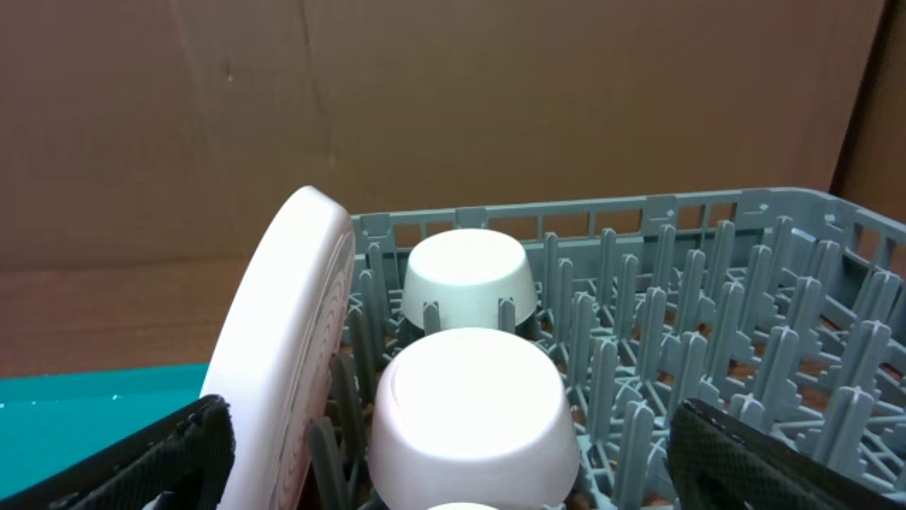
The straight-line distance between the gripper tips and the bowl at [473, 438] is 12.3 cm.
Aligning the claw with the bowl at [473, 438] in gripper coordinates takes 1.1 cm right and 9.1 cm down.
